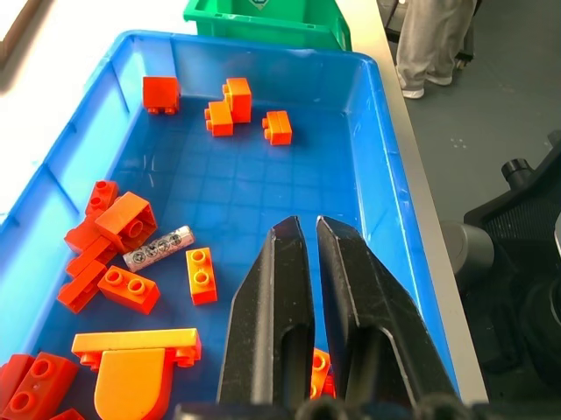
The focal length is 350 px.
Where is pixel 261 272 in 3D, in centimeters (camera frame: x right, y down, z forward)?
(-0.4, 1.2, 7.0)

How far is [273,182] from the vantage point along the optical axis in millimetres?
279

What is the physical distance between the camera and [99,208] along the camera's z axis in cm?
23.0

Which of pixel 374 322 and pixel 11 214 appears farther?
pixel 11 214

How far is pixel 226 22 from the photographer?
0.30 m

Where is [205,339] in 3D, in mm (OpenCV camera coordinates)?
(-44, 76, 202)

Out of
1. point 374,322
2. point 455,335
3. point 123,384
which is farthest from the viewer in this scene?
point 455,335

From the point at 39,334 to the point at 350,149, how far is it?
0.855 ft

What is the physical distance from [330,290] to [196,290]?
0.15 metres

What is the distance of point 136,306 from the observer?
20.0 cm

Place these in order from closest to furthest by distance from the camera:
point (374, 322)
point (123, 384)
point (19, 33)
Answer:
point (374, 322) < point (123, 384) < point (19, 33)

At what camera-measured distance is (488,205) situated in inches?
23.19

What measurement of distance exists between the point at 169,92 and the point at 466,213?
0.55 meters

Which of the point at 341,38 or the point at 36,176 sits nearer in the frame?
the point at 36,176

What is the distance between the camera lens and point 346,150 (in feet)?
1.01

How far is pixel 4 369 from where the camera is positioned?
0.538ft

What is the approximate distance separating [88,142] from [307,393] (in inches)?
9.22

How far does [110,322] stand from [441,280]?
0.708 feet

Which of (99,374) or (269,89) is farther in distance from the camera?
(269,89)

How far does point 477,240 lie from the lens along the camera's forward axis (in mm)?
389

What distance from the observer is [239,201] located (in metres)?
0.26

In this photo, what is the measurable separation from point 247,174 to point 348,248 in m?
0.21

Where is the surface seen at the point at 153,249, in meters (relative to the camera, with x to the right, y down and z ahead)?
(-0.080, 0.024, 0.217)
